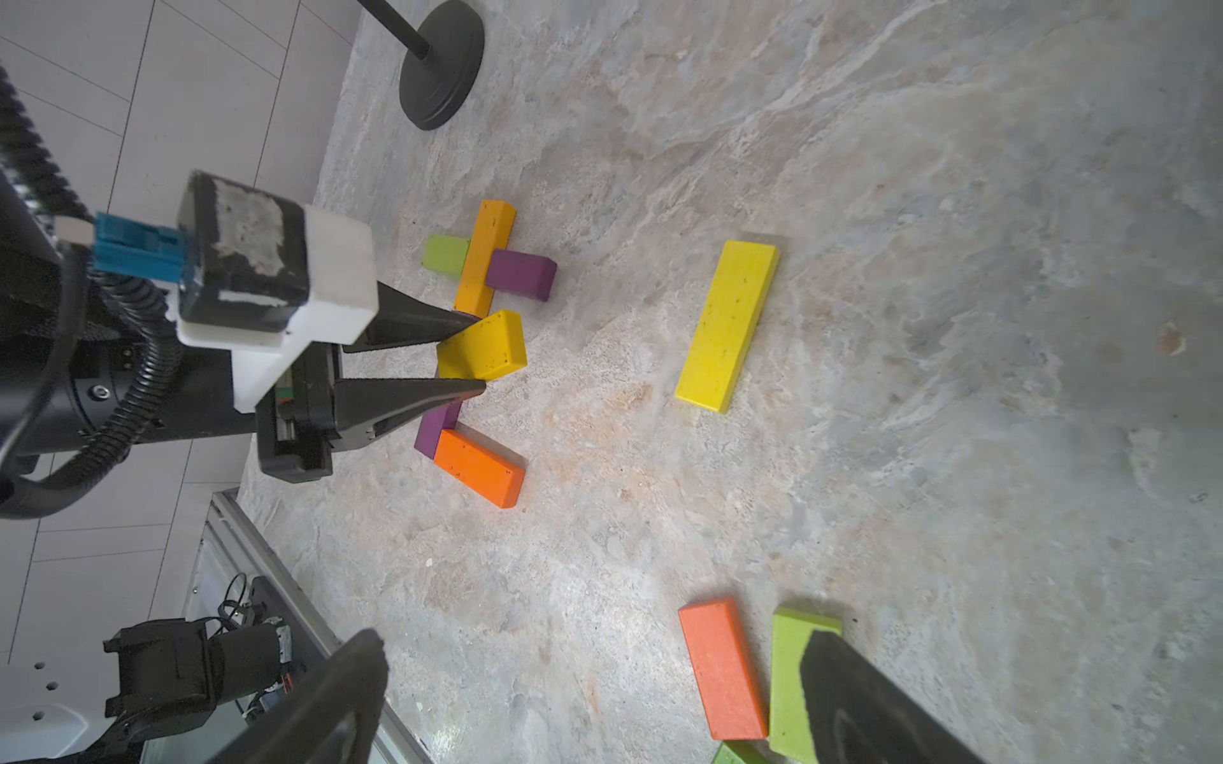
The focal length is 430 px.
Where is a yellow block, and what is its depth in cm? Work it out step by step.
Location: (749, 261)
Edge pixels: (702, 314), (753, 332)
Size in pixels = sqrt((753 - 702)^2 + (332 - 314)^2) = 54 px
Real size: about 3.1 cm
Depth = focal length * real size / size in pixels = 430 * 3.1 / 54 = 24.7 cm
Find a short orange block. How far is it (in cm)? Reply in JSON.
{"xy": [486, 473], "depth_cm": 33.4}
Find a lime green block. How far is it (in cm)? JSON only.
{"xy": [796, 624], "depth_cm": 20.9}
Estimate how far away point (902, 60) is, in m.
0.23
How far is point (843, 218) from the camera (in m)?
0.23
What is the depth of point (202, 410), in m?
0.20
